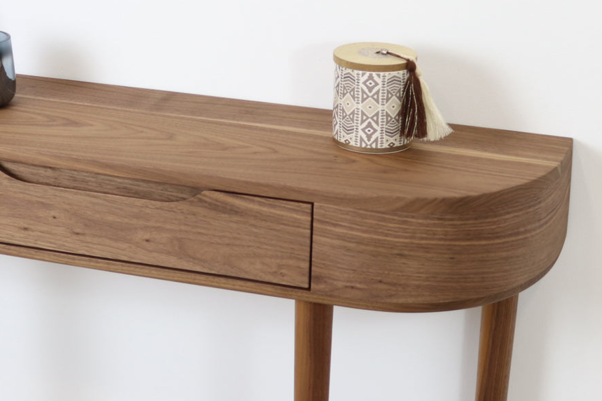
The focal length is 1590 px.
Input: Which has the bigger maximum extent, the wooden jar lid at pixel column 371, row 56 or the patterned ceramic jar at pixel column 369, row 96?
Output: the patterned ceramic jar
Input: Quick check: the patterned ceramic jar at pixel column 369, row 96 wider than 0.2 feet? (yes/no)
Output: yes
